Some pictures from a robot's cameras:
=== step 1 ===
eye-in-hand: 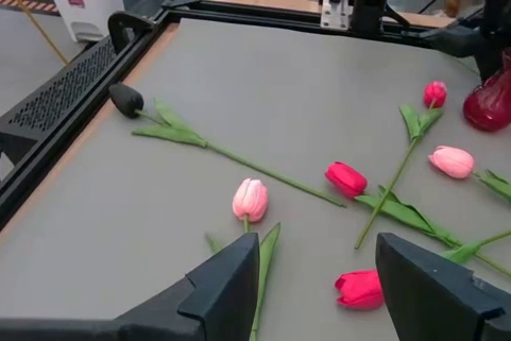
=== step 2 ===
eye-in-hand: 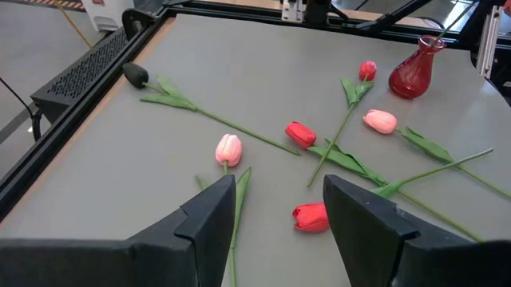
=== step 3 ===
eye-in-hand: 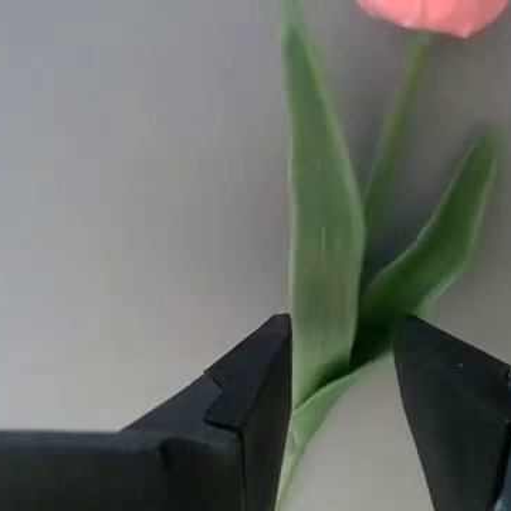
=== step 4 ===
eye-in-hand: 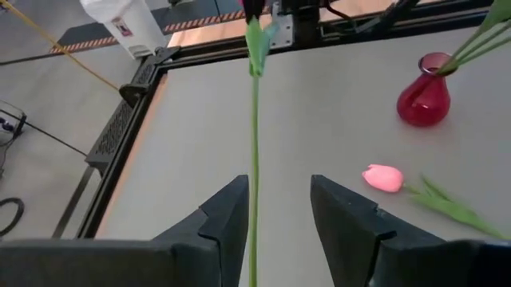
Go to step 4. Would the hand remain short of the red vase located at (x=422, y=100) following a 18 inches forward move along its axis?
nope
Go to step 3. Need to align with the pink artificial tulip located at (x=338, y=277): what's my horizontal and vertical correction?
0.1 inches to the left; 0.5 inches up
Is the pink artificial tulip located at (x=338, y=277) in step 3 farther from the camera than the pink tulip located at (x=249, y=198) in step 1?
nope
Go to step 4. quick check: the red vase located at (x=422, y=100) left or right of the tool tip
right
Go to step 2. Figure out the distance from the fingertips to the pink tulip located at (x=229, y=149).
9.3 inches
